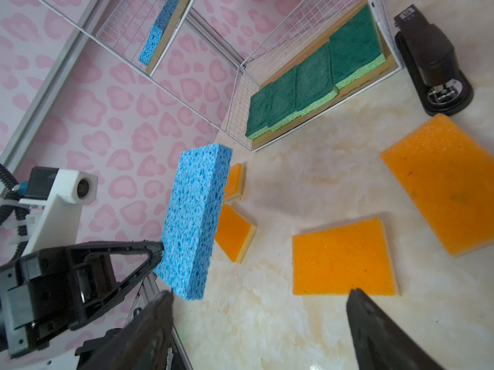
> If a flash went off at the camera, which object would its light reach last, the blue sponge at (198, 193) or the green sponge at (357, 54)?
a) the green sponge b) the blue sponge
a
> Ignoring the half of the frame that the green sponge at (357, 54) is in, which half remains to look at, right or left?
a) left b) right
a
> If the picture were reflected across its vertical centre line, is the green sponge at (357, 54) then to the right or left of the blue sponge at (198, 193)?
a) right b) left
b
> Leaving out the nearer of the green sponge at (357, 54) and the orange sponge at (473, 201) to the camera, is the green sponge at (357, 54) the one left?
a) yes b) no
a
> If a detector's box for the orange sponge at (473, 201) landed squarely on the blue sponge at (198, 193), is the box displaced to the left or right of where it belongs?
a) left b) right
a
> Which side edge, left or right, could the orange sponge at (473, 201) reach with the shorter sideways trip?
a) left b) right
b
